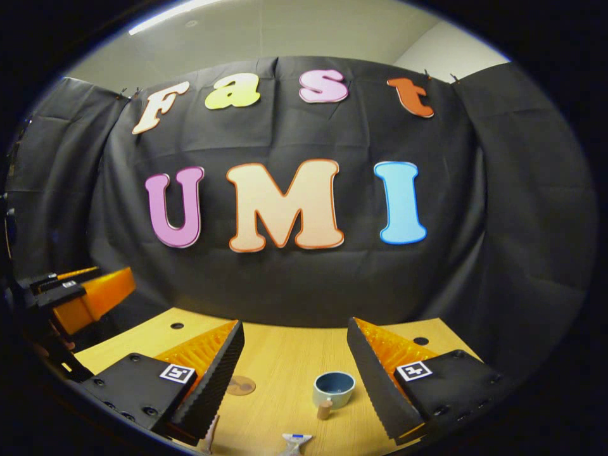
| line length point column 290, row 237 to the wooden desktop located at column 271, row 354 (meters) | 0.410 |
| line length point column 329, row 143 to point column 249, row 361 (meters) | 0.789 |
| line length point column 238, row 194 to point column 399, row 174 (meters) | 0.528 |
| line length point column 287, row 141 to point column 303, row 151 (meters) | 0.067 |
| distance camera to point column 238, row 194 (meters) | 0.601 |
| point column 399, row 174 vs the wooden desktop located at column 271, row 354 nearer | wooden desktop located at column 271, row 354 |
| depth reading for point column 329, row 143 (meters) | 0.614 |
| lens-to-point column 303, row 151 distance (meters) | 0.610 |
